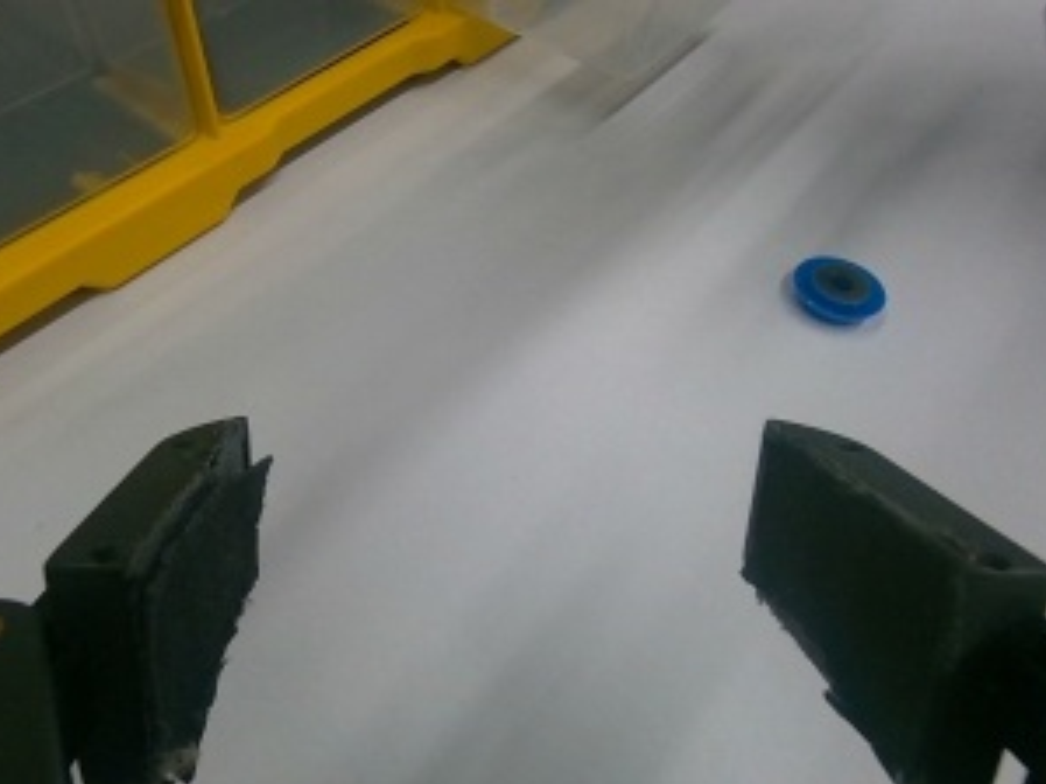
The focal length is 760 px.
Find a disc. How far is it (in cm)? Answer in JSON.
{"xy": [841, 292], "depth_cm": 25.0}
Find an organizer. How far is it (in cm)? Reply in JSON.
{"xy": [47, 246], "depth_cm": 23.5}
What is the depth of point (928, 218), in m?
0.285
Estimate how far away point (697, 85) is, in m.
0.338
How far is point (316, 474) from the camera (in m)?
0.216
